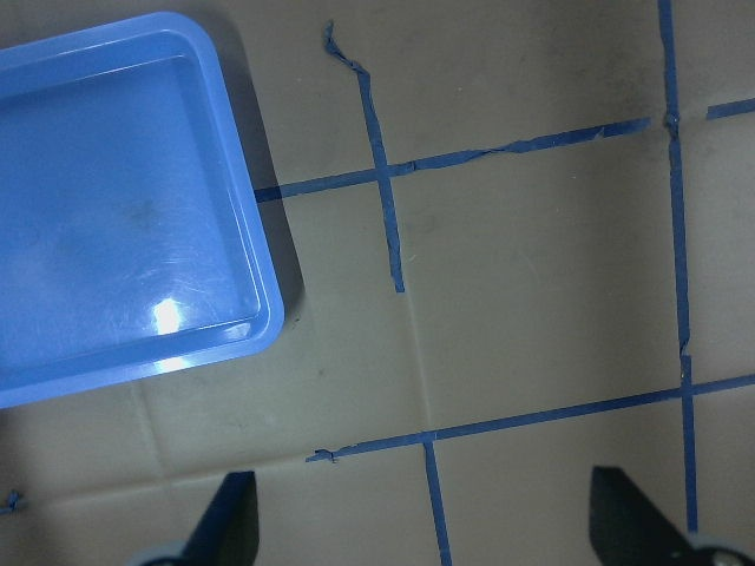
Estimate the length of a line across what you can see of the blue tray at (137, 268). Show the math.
Actual size ~ 26.1 cm
Edge pixels: (72, 34), (145, 375)
Size in pixels = sqrt((145 - 72)**2 + (375 - 34)**2) = 349 px
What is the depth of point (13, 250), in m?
0.454
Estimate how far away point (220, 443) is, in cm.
49.9
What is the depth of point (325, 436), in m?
0.497
